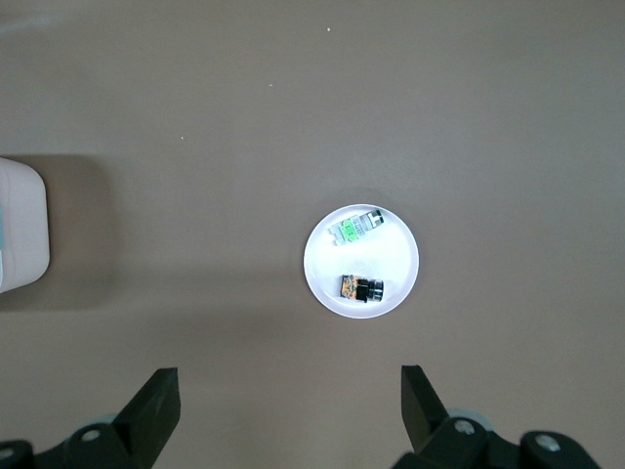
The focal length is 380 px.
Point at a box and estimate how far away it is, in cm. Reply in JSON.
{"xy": [20, 230], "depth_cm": 54.0}
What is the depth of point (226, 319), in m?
0.633
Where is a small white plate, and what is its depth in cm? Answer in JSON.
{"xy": [393, 256], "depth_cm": 62.3}
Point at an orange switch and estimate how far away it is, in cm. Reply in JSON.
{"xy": [359, 288], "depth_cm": 60.1}
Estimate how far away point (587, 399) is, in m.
0.638
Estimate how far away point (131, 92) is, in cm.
61.2
